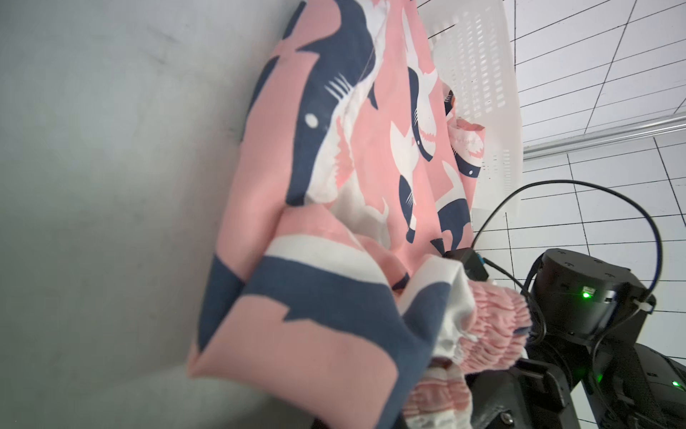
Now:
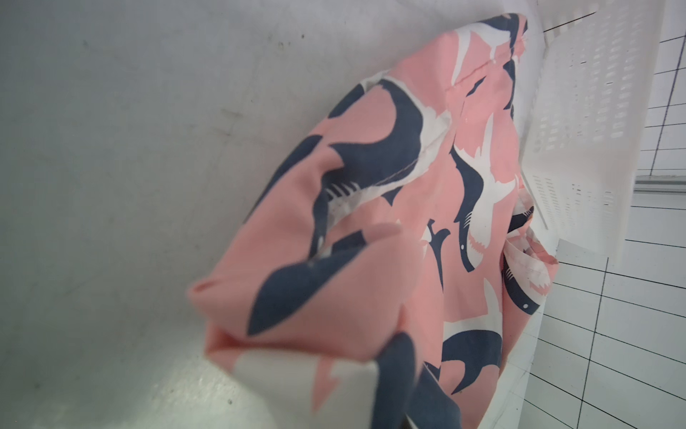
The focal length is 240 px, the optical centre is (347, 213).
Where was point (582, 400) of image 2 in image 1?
hidden
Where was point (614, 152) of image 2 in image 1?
[500, 116]
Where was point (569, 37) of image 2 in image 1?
[443, 41]
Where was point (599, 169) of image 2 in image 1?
[494, 133]
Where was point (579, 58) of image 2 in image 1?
[455, 55]
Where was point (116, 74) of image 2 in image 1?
out of view
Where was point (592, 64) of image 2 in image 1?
[466, 58]
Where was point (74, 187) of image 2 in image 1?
out of view
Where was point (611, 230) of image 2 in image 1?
[509, 184]
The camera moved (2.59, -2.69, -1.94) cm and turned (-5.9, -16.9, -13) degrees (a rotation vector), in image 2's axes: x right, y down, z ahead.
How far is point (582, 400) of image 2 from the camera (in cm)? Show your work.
Match in image 1: hidden, so can't triangulate
Estimated depth ~ 51.5 cm
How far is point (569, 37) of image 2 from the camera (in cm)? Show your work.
Match in image 1: (443, 41)
Lens distortion: small, but non-square pixels can throw off triangulation
Estimated depth ~ 30.9 cm
